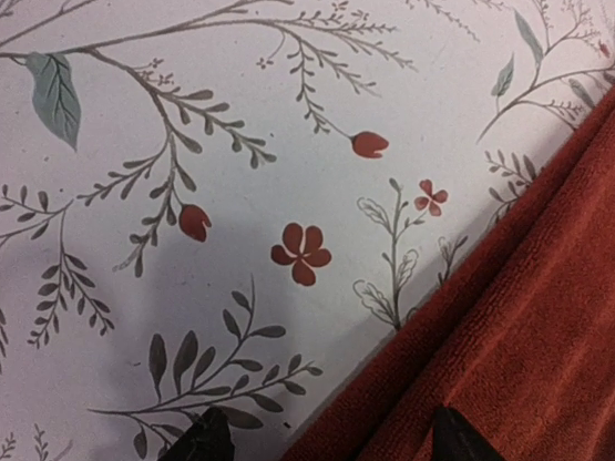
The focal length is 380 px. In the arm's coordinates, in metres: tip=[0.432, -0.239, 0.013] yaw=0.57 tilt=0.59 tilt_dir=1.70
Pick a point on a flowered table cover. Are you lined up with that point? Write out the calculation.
Flowered table cover: pixel (238, 170)
Where the gripper would land: (327, 421)
Error right in the picture: about -0.024 m
Error up in the picture: about 0.071 m
Picture right, in the arm's axes = (cos(yaw), sin(yaw)) = (cos(0.57), sin(0.57)) = (0.842, 0.540)
Picture up, in the arm's axes = (-sin(yaw), cos(yaw)) = (-0.540, 0.842)
Move = error right * picture right + error up * picture up = -0.024 * (0.842, 0.540) + 0.071 * (-0.540, 0.842) = (-0.059, 0.047) m
New position = tip + move = (0.432, -0.239) + (-0.059, 0.047) = (0.373, -0.192) m
Length of the move = sqrt((-0.059)^2 + 0.047^2) = 0.075 m
Lined up (within 0.02 m)? 0.075 >= 0.02, so no
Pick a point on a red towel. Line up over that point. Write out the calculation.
Red towel: pixel (553, 338)
Where the gripper would land: (327, 421)
Error right in the picture: about 0.083 m
Error up in the picture: about 0.017 m
Picture right, in the arm's axes = (cos(yaw), sin(yaw)) = (cos(0.57), sin(0.57)) = (0.842, 0.540)
Picture up, in the arm's axes = (-sin(yaw), cos(yaw)) = (-0.540, 0.842)
Move = error right * picture right + error up * picture up = 0.083 * (0.842, 0.540) + 0.017 * (-0.540, 0.842) = (0.061, 0.059) m
New position = tip + move = (0.432, -0.239) + (0.061, 0.059) = (0.493, -0.180) m
Length of the move = sqrt(0.061^2 + 0.059^2) = 0.085 m
Already lined up (within 0.02 m)? 0.085 >= 0.02, so no
